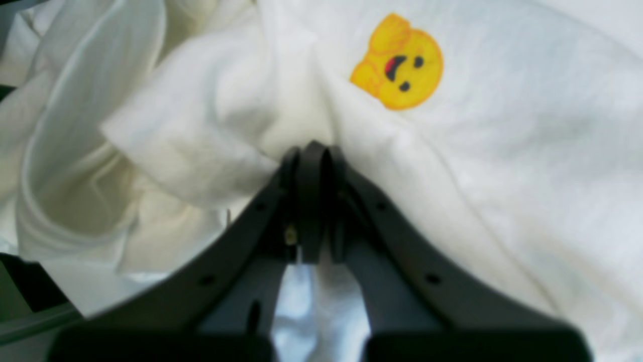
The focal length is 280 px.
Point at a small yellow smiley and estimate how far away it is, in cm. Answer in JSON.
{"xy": [398, 71], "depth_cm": 11.4}
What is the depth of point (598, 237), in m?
0.103
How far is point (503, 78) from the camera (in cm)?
10.8
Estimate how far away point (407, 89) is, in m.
0.114
